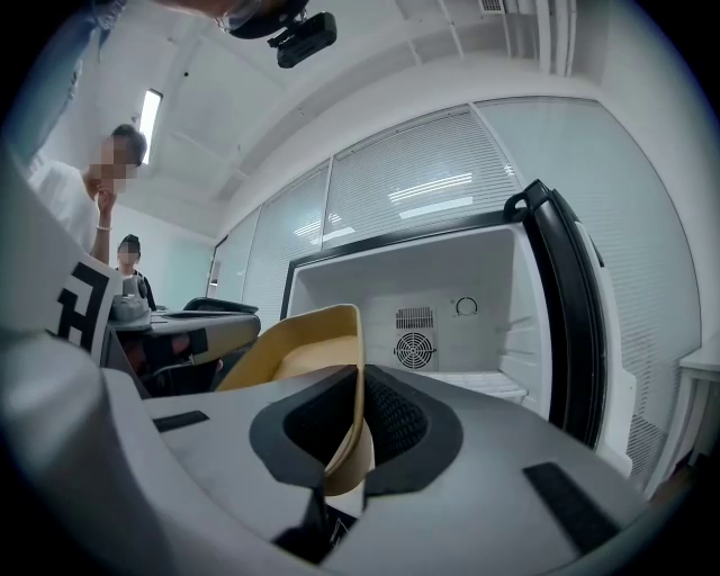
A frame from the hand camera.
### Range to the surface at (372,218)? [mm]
approximately 903 millimeters

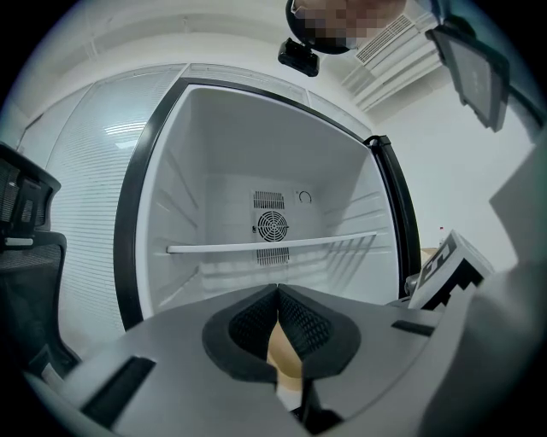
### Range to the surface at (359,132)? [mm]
approximately 1208 millimeters

